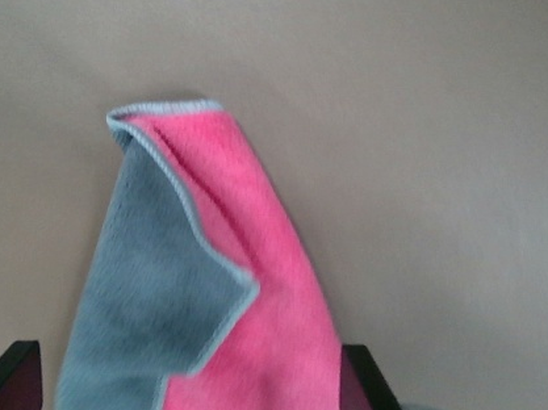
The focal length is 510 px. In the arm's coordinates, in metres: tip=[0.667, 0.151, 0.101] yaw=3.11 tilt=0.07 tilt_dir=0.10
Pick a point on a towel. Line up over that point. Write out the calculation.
Towel: pixel (201, 310)
Where the gripper would land: (217, 270)
Gap right in the picture ≈ -0.008 m
Gap up in the picture ≈ -0.020 m
Picture right, in the arm's axes = (cos(yaw), sin(yaw)) = (cos(3.11), sin(3.11)) = (-1.000, 0.032)
Picture up, in the arm's axes = (-sin(yaw), cos(yaw)) = (-0.032, -1.000)
Move = gap right × picture right + gap up × picture up = -0.008 × (-1.000, 0.032) + (-0.020) × (-0.032, -1.000) = (0.009, 0.020) m
Target = tip + move = (0.667, 0.151) + (0.009, 0.020) = (0.676, 0.171) m
Distance to move = √(0.009² + 0.020²) = 0.022 m
Lined up before moving (within 0.02 m)? 0.022 ≥ 0.02, so no
